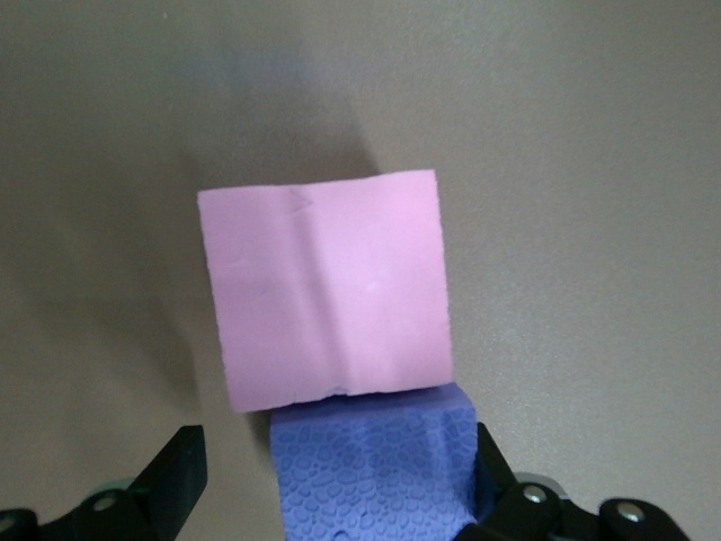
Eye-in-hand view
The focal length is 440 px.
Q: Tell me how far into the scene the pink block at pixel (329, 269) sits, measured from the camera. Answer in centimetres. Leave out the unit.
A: 11.6
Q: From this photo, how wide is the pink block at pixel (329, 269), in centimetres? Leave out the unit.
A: 6.1
